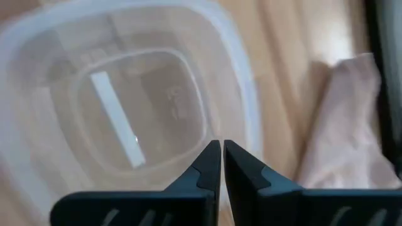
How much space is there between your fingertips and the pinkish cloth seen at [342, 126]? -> 0.237 metres
